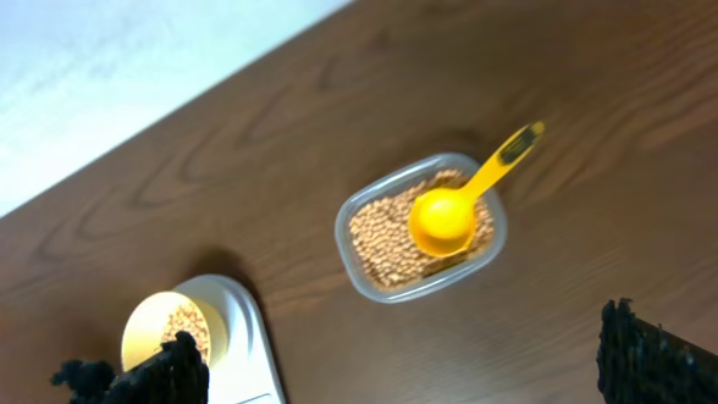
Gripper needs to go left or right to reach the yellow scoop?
right
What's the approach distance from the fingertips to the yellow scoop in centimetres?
27.7
